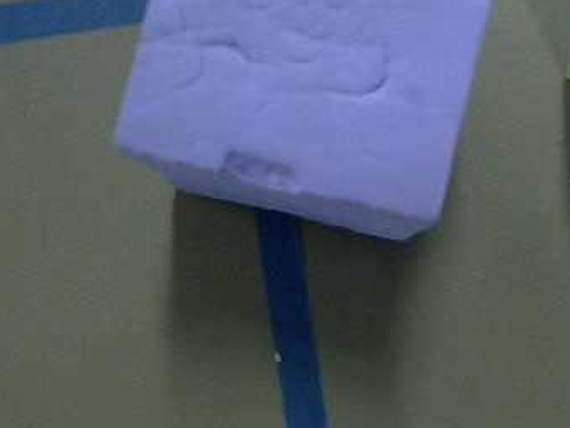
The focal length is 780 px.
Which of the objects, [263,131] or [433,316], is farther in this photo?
[433,316]

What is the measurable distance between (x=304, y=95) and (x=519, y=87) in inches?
3.10

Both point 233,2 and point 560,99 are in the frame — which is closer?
point 233,2

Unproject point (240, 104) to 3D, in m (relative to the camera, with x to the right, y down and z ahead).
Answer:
(-0.008, -0.019, 0.135)

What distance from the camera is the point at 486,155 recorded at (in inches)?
7.47

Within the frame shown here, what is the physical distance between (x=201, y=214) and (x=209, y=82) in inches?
2.39

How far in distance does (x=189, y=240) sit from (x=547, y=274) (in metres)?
0.087

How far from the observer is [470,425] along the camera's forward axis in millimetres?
183

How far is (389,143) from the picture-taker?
0.133m

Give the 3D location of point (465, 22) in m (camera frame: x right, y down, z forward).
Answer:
(0.031, -0.033, 0.135)

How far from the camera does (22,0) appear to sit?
7.85 inches

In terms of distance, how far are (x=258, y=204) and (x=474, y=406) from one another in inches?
2.77

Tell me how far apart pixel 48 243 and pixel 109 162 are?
0.025 metres

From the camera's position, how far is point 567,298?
185mm

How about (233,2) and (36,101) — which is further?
(36,101)

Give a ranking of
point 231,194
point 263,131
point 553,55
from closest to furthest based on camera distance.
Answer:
point 263,131 < point 231,194 < point 553,55

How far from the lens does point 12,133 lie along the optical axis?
0.196m

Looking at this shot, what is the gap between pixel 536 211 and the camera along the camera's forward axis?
18.8 cm

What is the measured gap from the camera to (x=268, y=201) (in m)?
0.162

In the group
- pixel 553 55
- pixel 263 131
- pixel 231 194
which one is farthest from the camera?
pixel 553 55

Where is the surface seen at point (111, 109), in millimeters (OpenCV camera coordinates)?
(-42, -25, 195)

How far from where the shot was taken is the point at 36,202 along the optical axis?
0.194m

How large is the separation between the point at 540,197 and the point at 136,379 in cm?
10.7
